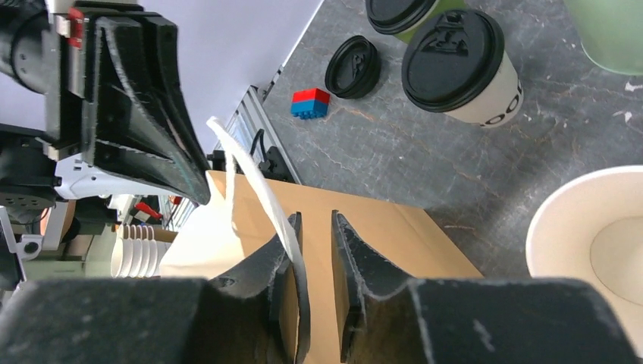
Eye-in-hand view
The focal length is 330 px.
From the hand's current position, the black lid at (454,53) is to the right.
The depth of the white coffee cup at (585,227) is 9 in.
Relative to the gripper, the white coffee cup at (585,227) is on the right.
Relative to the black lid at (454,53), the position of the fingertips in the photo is lower.
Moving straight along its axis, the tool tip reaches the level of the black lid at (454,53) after 7 in.
